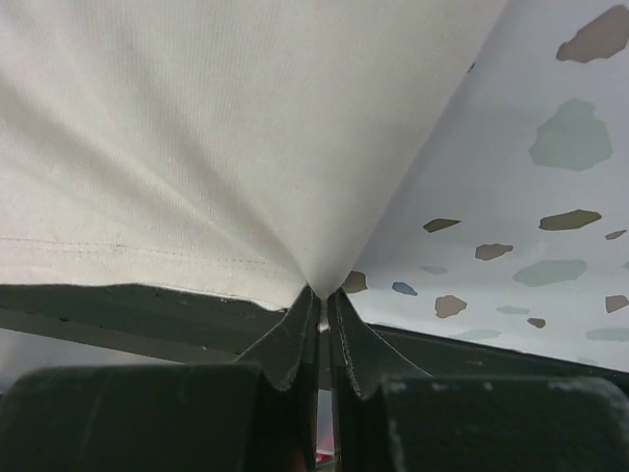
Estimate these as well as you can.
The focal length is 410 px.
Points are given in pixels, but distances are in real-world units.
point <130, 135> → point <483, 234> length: 9.7 cm
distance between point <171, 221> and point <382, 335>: 10.7 cm
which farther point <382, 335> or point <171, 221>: point <382, 335>
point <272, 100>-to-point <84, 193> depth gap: 3.5 cm
